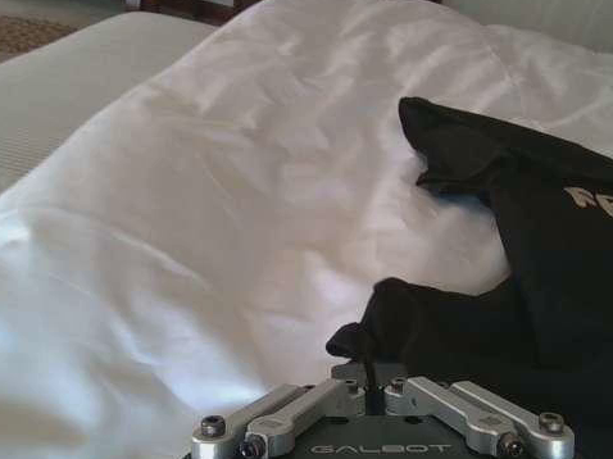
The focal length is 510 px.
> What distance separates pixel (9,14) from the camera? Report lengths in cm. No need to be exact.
Roughly 272 cm.
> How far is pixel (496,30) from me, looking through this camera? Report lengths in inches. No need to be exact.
Roughly 54 in.
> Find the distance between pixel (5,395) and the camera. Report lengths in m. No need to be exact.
Roughly 0.21 m.
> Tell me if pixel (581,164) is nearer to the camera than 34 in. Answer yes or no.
Yes.
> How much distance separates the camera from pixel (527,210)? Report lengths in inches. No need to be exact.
Roughly 16 in.
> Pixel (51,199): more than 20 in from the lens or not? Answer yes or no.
No.
